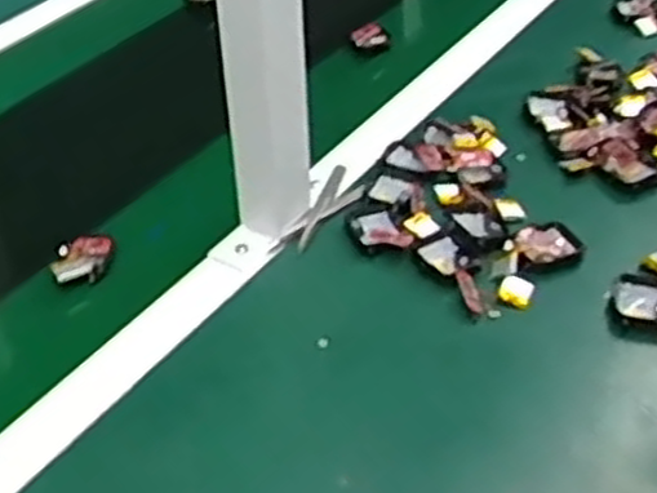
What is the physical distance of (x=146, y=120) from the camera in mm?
946

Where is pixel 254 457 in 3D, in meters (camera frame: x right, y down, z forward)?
(-0.044, 0.126, 0.570)

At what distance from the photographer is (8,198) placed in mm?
982

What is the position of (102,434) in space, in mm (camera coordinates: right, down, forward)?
(-137, 114, 570)

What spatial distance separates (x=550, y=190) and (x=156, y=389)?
0.327 meters

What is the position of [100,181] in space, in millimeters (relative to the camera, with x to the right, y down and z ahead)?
(-243, -69, 985)

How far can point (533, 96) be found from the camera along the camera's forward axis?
2.611 feet

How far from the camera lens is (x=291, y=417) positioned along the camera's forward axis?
0.576 metres

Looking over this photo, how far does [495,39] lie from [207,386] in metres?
1.149

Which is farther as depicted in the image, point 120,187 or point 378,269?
point 120,187

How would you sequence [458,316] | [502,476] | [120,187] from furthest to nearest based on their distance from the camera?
1. [120,187]
2. [458,316]
3. [502,476]

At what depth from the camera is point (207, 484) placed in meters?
0.566

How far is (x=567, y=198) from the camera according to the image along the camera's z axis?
27.95 inches

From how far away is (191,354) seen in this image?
59.7 cm

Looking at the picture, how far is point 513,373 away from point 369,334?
91 mm

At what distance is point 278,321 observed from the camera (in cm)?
61.6

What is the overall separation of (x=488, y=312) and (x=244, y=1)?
25.2 cm

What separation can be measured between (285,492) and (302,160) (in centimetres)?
22.6

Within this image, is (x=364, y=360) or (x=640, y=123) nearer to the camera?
(x=364, y=360)

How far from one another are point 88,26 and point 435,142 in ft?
1.205

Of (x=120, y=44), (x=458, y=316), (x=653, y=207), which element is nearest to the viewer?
(x=458, y=316)

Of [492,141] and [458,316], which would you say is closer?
[458,316]

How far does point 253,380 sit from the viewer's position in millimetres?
588
